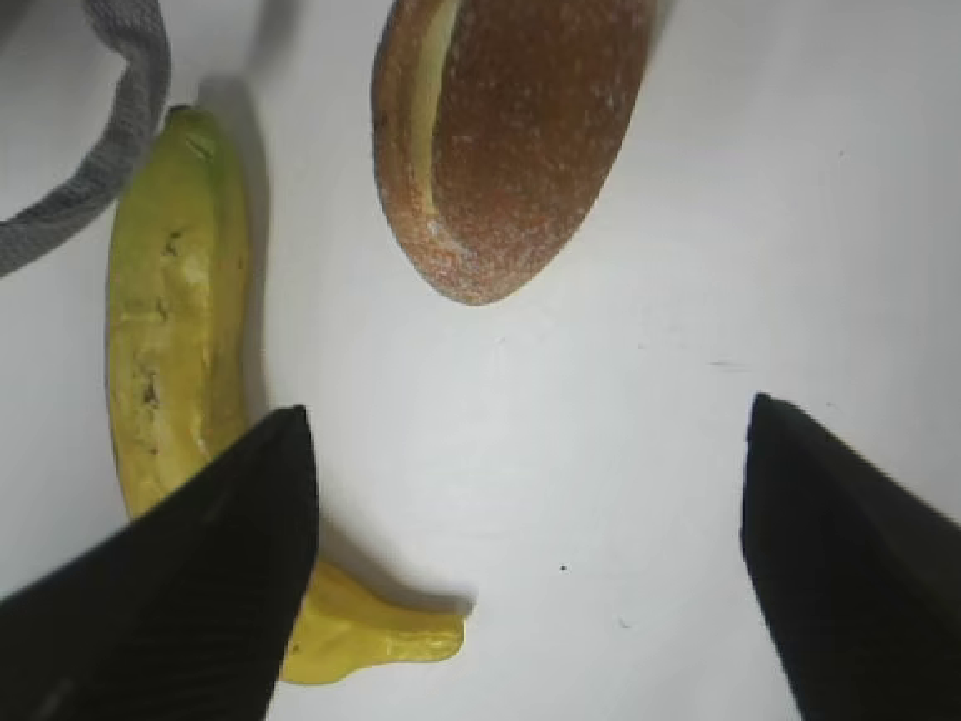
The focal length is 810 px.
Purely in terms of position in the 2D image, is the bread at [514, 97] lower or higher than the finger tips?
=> Higher.
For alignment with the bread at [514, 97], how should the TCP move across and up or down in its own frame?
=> 0.1 centimetres to the left; 3.4 centimetres up.
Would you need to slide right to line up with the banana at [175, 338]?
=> no
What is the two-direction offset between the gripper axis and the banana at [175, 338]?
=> 10.7 centimetres to the left; 4.5 centimetres down.
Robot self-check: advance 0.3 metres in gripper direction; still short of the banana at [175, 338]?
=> no
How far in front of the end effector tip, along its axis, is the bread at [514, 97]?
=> 10.2 centimetres.
